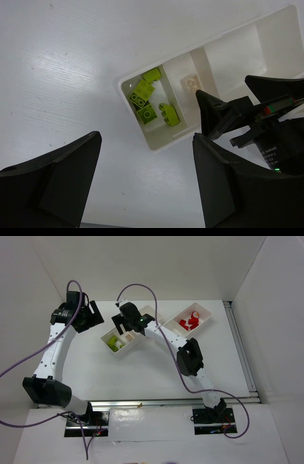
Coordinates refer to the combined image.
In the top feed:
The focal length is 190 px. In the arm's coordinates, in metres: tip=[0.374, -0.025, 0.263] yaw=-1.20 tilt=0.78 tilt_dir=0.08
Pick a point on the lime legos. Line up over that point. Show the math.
Lime legos: pixel (149, 107)
Spot straight below the gripper: (116, 107)
Offset right in the picture ≈ 0.060 m
Offset up in the picture ≈ 0.003 m
Picture right, in the arm's axes = (cos(yaw), sin(yaw)) = (cos(-1.20), sin(-1.20)) = (0.362, -0.932)
Picture up, in the arm's axes = (-sin(yaw), cos(yaw)) = (0.932, 0.362)
Move = offset right · picture right + offset up · picture up = 0.060 · (0.362, -0.932) + 0.003 · (0.932, 0.362) = (0.025, -0.055) m
Goal = tip + move = (0.374, -0.025) + (0.025, -0.055) = (0.399, -0.080) m
Length of the move = √(0.025² + (-0.055)²) = 0.060 m
Lined up before moving (within 0.02 m)? 0.060 ≥ 0.02, so no
